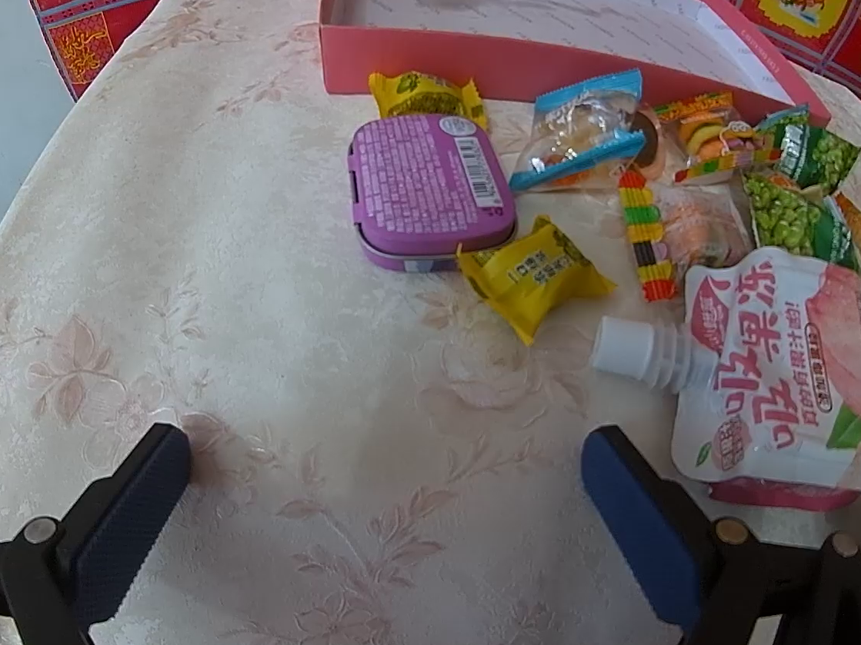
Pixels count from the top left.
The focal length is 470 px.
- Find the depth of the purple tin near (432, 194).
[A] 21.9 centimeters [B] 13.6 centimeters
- B
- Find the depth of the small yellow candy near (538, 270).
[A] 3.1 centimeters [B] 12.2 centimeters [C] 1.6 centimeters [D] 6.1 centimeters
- B
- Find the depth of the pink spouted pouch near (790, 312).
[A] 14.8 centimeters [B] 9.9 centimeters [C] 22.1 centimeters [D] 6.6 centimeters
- B
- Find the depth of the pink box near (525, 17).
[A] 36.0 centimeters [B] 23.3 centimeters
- B
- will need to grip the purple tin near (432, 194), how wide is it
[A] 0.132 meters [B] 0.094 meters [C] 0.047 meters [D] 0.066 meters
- C
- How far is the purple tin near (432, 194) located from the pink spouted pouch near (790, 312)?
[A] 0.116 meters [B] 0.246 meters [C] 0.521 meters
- A
